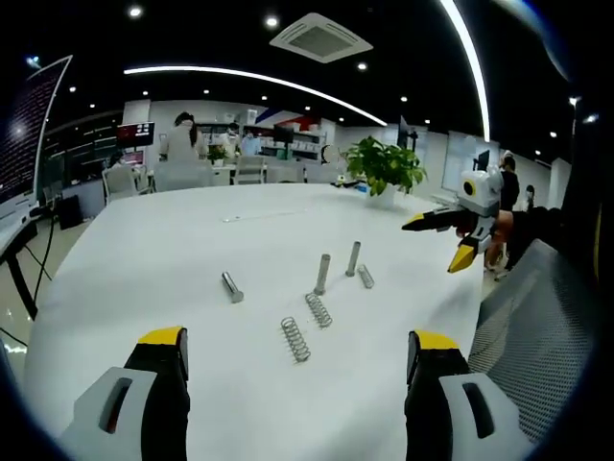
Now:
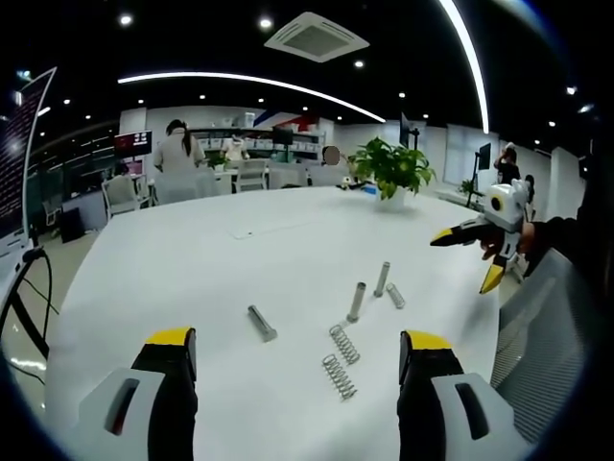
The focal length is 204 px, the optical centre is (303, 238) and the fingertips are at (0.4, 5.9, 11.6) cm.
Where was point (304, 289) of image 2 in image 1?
[278, 264]
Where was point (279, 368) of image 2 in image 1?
[241, 326]
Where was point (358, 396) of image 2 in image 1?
[312, 359]
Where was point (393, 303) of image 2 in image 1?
[363, 283]
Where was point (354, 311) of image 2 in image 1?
[320, 285]
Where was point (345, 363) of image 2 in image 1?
[317, 326]
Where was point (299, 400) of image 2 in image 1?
[254, 356]
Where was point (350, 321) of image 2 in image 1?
[317, 293]
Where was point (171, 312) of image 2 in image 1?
[154, 279]
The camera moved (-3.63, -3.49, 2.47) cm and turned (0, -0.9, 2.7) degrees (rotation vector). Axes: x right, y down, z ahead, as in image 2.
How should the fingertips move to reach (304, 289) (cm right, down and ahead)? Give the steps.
Same point in image 1: (278, 264)
Lens distortion: small
Without the rotation = (278, 264) rotated by (0, 0.9, -2.7) degrees = (282, 265)
Disparity in y = 265 − 289 = -24 px
Pixels from centre = 265 − 238 = 27 px
Depth = (focal length × move down − pixels from centre × move ahead) ÷ disparity = (204 × (-3.49) − 27 × 2.47) ÷ (-24) = (-711.96 − 66.69) ÷ (-24) = -778.65 ÷ (-24) = 32.4 cm
Right of the camera ≈ 0.2 cm
Down from the camera ≈ 8.3 cm
From the fingertips = (right, down, depth) − fingertips = (0.2, 8.3, 32.4) − (0.4, 5.9, 11.6) = (-0.2, 2.4, 20.8) cm
Would closing now pinch that exact spot? no
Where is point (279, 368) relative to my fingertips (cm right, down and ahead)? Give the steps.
Same point in image 1: (241, 326)
Lens distortion: too large to triangulate
Estimated depth ≈ 18.2 cm
Right of the camera ≈ -2.5 cm
Down from the camera ≈ 13.6 cm
From the fingertips = (right, down, depth) − fingertips = (-2.5, 13.6, 18.2) − (0.4, 5.9, 11.6) = (-2.9, 7.7, 6.6) cm
Would closing now pinch that exact spot? no
